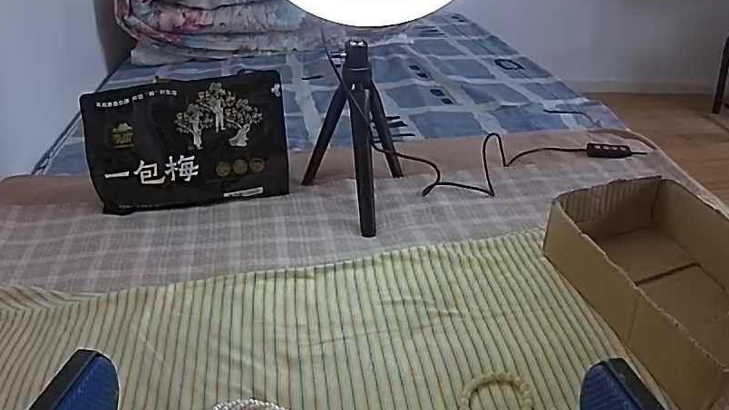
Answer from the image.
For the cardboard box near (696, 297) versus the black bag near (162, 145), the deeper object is the black bag.
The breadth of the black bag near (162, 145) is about 5.7 inches.
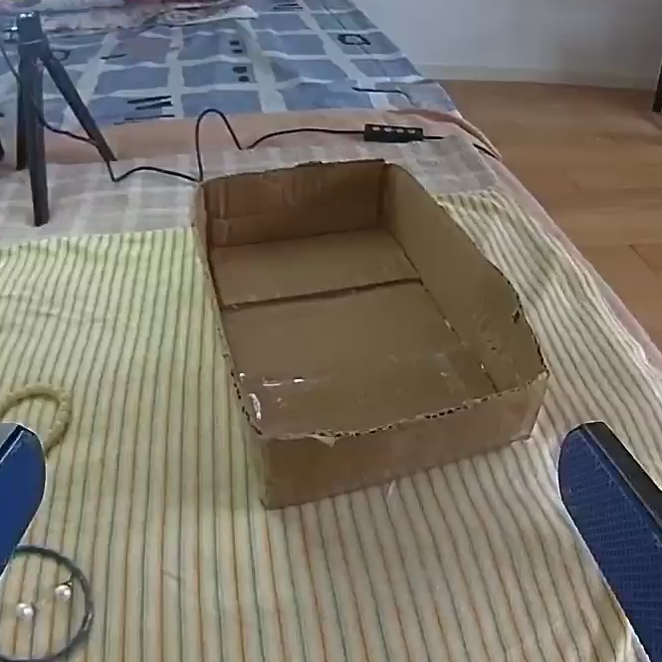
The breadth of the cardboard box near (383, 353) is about 7.5 inches.
